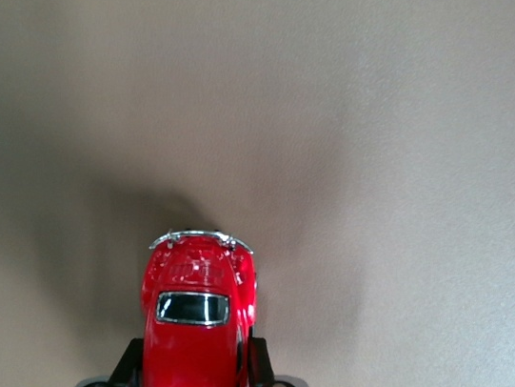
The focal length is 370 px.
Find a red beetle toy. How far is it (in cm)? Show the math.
Pixel: (199, 280)
Opposite edges: (145, 336), (248, 336)
Apparent size = 248 - 145 = 103 px
True size ≈ 3.9 cm
Distance = focal length · true size / apparent size = 370 · 3.9 / 103 = 14.0 cm
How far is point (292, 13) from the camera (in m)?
0.129
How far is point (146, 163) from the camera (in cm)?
15.0
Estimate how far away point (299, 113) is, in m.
0.136
